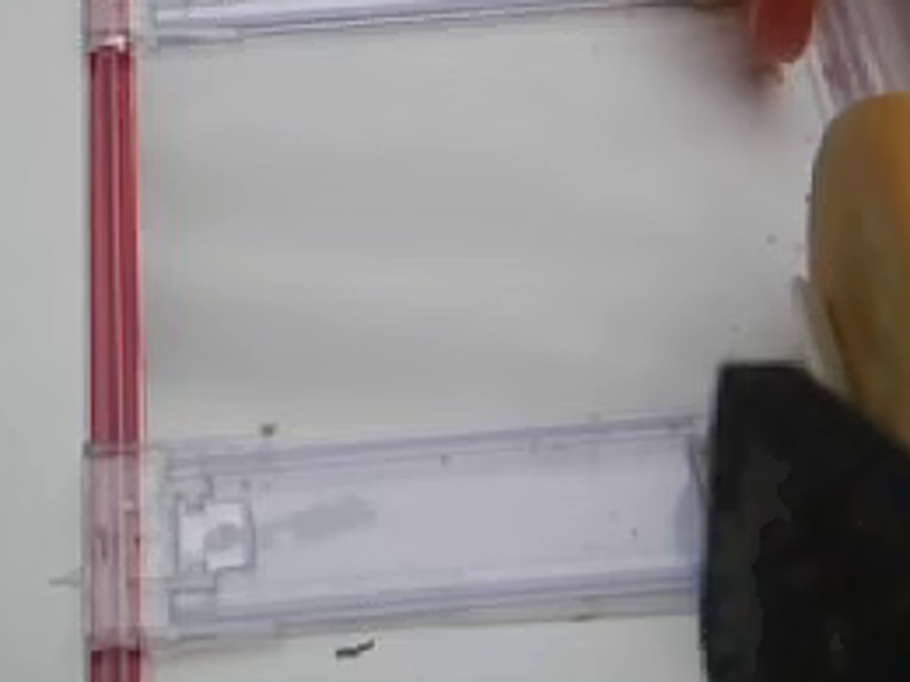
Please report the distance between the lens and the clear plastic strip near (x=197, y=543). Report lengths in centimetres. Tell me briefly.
Around 33.4 centimeters.
